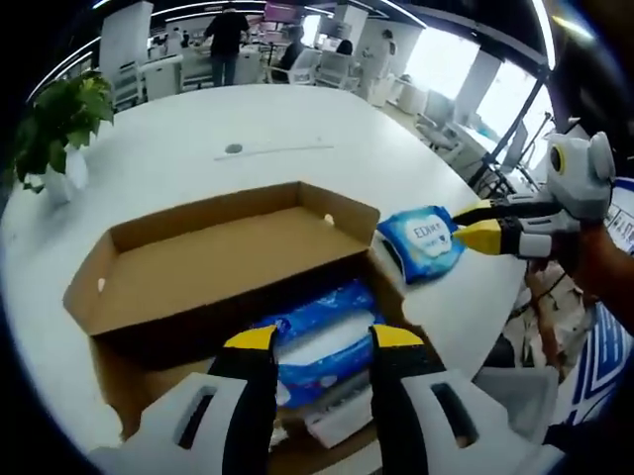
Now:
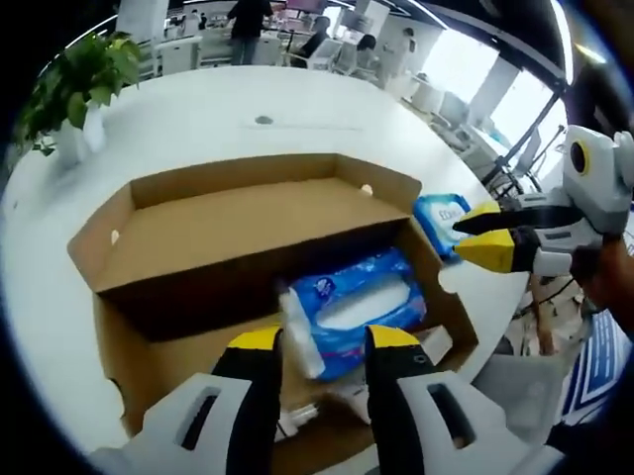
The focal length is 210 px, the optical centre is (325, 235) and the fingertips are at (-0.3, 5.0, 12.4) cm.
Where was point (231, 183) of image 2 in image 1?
[201, 223]
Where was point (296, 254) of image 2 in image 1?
[258, 298]
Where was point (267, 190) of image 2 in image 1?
[236, 227]
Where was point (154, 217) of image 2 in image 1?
[135, 261]
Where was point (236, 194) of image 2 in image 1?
[205, 234]
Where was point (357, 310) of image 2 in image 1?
[315, 347]
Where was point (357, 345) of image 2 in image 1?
[314, 380]
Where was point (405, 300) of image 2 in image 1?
[364, 336]
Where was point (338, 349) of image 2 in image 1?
[298, 382]
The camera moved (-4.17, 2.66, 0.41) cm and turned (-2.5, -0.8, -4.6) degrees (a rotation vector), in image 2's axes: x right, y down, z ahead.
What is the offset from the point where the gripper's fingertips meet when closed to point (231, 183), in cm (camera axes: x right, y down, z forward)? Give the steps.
Match in image 1: (201, 223)
Lens distortion: too large to triangulate
Estimated depth ≈ 24.2 cm
Right of the camera ≈ -12.0 cm
Down from the camera ≈ -6.7 cm
Offset = (right, down, depth) − fingertips = (-12.0, -6.7, 24.2) − (-0.3, 5.0, 12.4) = (-11.7, -11.7, 11.8) cm
Between the fingers? no
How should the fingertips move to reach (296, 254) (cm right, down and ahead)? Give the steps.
Match in image 1: (258, 298)
Lens distortion: too large to triangulate
Estimated depth ≈ 15.9 cm
Right of the camera = (x − centre x) × depth ÷ focal length = (296 − 325) × 15.9 ÷ 210 = -2.2 cm
Down from the camera = (y − centre y) × depth ÷ focal length = (254 − 235) × 15.9 ÷ 210 = 1.4 cm
Offset = (right, down, depth) − fingertips = (-2.2, 1.4, 15.9) − (-0.3, 5.0, 12.4) = (-1.9, -3.6, 3.5) cm
Between the fingers? no
